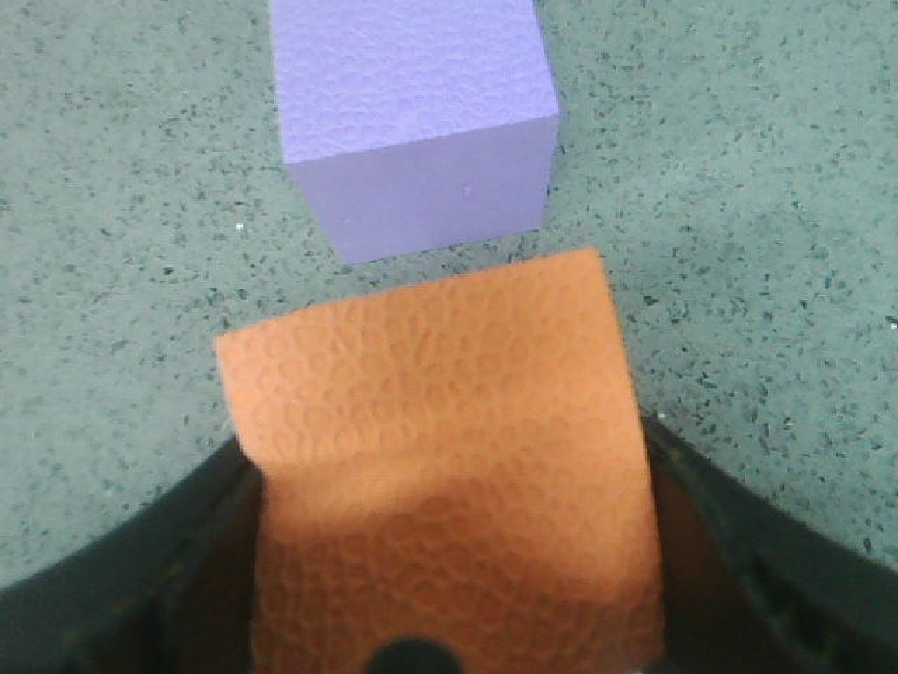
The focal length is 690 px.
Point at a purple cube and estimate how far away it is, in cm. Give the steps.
Pixel: (418, 104)
Opposite edges: (281, 133), (558, 112)
Size in the image = sqrt((558 - 281)^2 + (133 - 112)^2) = 278 px
Actual size: about 6.0 cm
Depth = focal length * actual size / size in the image = 690 * 6.0 / 278 = 14.9 cm
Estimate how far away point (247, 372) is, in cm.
9.8
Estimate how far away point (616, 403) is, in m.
0.10
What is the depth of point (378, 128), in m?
0.15
